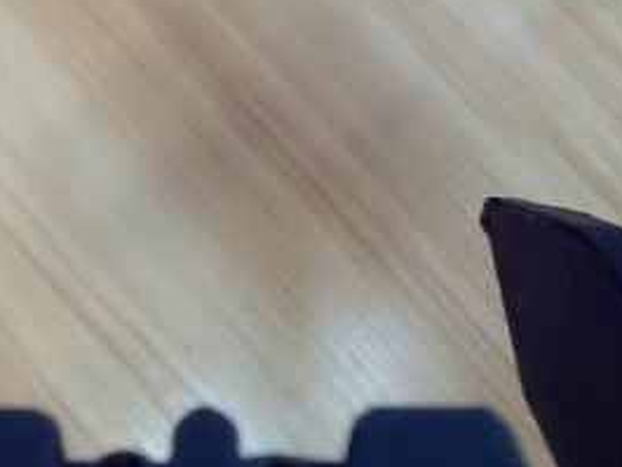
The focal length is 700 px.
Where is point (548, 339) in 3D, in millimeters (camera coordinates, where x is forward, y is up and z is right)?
(109, -16, 34)

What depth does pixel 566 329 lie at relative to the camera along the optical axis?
0.341ft

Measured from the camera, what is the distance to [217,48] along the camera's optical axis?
0.733ft

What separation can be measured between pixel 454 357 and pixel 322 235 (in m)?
0.056

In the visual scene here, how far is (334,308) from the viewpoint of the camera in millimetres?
226

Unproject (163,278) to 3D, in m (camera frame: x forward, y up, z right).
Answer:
(0.223, -0.015, -0.048)

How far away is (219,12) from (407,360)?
0.126 m

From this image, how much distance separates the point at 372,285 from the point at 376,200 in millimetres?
27

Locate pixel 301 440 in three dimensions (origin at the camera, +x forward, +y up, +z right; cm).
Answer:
(22.6, -6.7, -0.3)

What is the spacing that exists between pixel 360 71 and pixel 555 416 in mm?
144

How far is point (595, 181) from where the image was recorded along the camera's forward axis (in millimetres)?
230

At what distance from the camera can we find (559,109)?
9.04 inches

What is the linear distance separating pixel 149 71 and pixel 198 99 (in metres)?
0.019

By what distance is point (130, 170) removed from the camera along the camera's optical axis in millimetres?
222

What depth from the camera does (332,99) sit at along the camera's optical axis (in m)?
0.226

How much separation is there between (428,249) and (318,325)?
1.65 inches

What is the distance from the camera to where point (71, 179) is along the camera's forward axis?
8.70 inches

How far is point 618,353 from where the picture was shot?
0.304 feet
